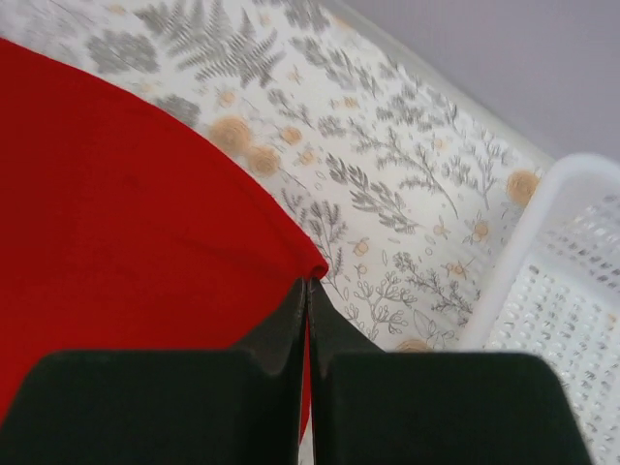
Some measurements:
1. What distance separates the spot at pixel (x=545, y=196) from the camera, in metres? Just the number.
0.253
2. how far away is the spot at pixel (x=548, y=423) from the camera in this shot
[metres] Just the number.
0.030
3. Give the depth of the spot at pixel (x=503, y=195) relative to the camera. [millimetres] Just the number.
367
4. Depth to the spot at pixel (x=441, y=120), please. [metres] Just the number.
0.383
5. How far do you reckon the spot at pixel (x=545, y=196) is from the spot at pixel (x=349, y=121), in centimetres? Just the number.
19.0
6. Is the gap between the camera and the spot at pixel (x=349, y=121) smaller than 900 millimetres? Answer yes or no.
Yes
